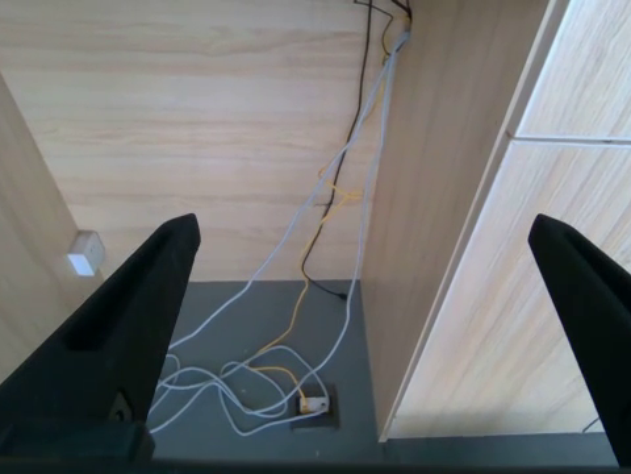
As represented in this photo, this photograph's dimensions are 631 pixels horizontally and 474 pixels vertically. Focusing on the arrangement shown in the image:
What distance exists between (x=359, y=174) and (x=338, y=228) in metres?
0.179

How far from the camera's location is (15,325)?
0.909 m

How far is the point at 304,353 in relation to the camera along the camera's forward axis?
114.3 centimetres

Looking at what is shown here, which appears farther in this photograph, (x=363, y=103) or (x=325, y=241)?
(x=325, y=241)

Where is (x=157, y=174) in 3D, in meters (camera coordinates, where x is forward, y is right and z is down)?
(1.036, -0.359, -0.141)

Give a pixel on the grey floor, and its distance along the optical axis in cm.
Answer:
(347, 346), 115.5 cm

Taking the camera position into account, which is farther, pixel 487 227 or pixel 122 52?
pixel 122 52

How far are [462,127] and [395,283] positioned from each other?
1.291 ft

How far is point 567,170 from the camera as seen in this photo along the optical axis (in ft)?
1.372

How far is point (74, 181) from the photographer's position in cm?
105.1

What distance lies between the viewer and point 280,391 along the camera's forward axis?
108.1 cm

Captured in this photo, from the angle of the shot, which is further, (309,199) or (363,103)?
(309,199)

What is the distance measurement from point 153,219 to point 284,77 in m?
0.507

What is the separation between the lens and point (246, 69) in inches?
34.14

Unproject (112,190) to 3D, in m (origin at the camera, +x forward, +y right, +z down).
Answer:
(1.067, -0.472, -0.108)

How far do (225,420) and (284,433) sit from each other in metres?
0.142

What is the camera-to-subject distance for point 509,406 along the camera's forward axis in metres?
0.817

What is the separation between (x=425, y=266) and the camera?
2.160 ft
